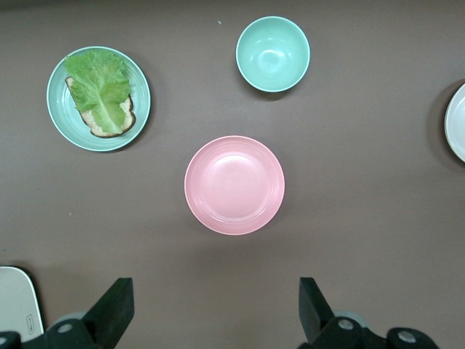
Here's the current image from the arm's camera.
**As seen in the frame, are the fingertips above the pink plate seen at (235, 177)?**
no

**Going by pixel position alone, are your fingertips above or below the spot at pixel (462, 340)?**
above

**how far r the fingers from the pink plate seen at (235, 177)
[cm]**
41.7 cm

